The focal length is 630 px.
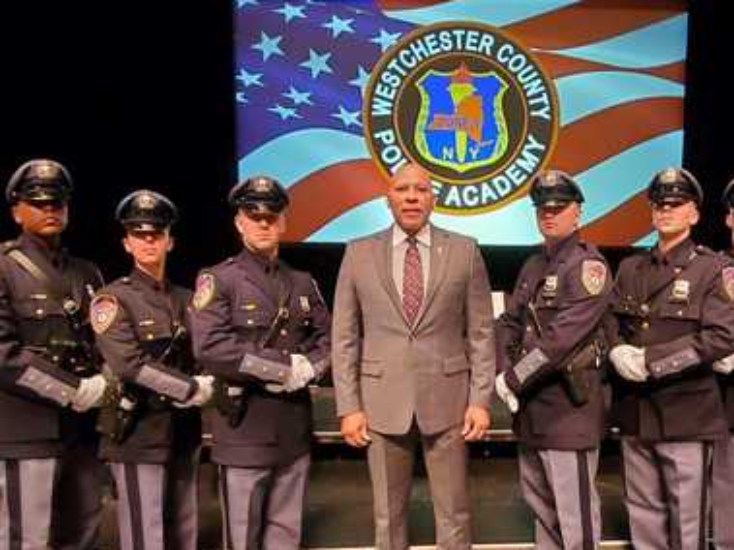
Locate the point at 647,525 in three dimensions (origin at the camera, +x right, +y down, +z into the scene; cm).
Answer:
(116, 104, 242)

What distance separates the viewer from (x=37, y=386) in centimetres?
239

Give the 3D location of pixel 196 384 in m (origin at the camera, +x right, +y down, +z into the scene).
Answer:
(-0.59, 0.40, 2.40)

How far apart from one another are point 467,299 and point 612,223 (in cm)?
294

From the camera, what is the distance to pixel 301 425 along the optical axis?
2.53 meters

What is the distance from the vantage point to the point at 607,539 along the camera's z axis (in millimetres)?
2764

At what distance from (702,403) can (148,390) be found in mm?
2078

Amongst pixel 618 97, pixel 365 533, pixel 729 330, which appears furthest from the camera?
pixel 618 97

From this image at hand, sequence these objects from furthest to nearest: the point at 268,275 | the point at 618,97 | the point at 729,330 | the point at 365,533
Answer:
the point at 618,97 → the point at 365,533 → the point at 268,275 → the point at 729,330

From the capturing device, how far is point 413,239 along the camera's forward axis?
2.39 m

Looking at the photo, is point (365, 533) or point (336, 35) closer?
point (365, 533)

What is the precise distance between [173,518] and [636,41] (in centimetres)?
452

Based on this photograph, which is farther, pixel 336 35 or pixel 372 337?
pixel 336 35

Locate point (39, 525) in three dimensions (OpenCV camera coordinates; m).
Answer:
(-1.15, 0.91, 2.50)

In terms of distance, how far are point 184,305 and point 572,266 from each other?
1.51 m

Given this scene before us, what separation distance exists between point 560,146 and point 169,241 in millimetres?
3252

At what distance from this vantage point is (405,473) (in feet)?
7.98

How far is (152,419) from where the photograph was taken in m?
2.44

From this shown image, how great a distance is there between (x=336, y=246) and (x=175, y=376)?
3.06m

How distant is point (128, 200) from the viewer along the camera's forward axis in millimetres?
2484

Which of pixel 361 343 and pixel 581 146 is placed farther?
pixel 581 146

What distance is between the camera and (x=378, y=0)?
194 inches

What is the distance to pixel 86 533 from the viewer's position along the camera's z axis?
2724 mm
